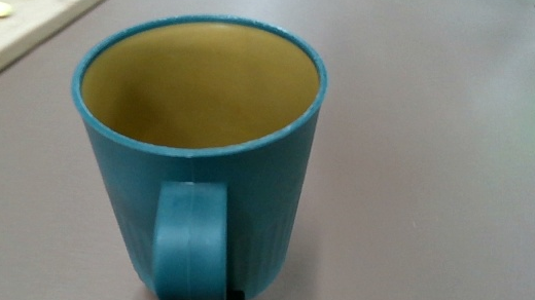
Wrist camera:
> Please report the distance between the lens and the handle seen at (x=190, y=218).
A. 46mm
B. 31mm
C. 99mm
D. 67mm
C.
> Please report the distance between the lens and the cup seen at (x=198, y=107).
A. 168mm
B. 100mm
A.
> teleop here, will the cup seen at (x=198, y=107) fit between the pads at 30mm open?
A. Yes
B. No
B.
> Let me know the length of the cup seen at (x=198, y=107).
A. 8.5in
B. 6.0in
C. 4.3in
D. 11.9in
C.
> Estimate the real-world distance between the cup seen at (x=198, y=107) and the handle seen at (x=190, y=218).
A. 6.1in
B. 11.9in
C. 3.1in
C.
